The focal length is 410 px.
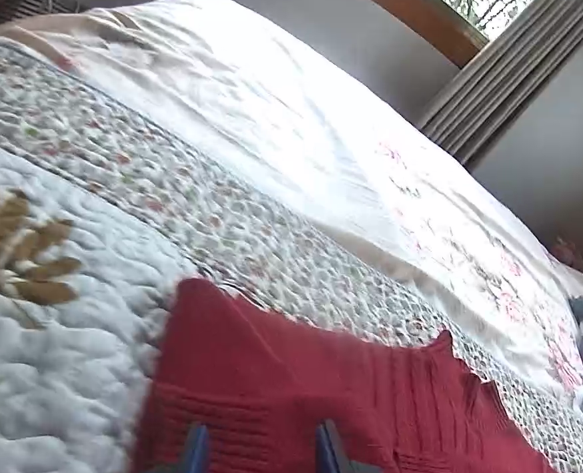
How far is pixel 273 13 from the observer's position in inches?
60.01

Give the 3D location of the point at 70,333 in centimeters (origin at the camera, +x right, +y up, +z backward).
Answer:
(-10.8, -4.3, -17.5)

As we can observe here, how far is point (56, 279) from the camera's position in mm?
194

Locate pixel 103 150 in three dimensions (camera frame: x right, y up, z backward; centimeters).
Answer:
(-15.5, 7.9, -31.6)

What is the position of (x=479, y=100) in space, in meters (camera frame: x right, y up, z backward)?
(0.757, 0.587, -1.487)

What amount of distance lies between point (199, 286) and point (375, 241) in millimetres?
320

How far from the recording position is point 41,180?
248mm

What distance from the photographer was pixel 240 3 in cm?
150.8

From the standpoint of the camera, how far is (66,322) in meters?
0.178

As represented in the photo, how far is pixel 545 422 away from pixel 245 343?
53.8cm

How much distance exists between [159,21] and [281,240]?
0.563 metres

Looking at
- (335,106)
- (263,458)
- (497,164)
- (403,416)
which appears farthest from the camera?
(497,164)

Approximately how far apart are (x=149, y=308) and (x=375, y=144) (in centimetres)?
74.5

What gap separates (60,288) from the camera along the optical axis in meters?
0.191

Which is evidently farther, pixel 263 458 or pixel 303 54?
pixel 303 54

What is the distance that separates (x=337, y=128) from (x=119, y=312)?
0.625 m

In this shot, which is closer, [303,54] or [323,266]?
[323,266]

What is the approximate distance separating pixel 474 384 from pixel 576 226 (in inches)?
72.81

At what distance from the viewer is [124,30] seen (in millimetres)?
561

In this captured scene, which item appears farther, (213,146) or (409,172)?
(409,172)

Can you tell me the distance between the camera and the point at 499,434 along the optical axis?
0.379 metres

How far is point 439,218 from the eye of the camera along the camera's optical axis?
789mm

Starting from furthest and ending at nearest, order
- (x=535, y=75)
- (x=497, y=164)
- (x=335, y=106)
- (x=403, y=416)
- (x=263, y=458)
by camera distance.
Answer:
(x=497, y=164) → (x=535, y=75) → (x=335, y=106) → (x=403, y=416) → (x=263, y=458)
